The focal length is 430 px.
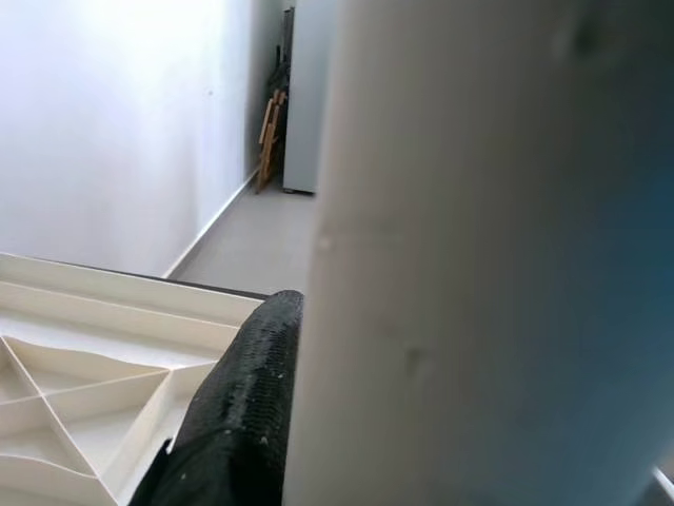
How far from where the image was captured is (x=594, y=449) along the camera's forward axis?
0.06 metres

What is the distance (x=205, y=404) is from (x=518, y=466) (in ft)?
0.16

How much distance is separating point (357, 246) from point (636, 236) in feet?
0.11

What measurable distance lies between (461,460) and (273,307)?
43 mm

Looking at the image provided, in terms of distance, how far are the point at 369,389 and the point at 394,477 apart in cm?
1.5

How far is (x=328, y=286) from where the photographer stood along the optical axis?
6.2 cm

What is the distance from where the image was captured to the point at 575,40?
0.04 meters

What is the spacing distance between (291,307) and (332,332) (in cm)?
2.4

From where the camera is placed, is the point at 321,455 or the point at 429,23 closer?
the point at 429,23

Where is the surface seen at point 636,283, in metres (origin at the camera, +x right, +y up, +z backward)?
(0.036, -0.004, -0.052)

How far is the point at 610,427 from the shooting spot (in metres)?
0.06

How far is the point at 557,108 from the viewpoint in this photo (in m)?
0.04

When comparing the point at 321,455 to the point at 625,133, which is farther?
the point at 321,455

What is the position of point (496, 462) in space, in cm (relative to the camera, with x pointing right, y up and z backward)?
(2.2, -3.0, -6.2)

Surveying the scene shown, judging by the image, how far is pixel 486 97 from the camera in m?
0.05

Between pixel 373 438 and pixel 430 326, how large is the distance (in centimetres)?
2.0

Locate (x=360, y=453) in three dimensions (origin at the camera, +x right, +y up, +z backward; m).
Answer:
(0.003, -0.030, -0.064)

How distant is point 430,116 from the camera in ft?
0.16

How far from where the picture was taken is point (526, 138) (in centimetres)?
4.6

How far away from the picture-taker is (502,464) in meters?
0.06
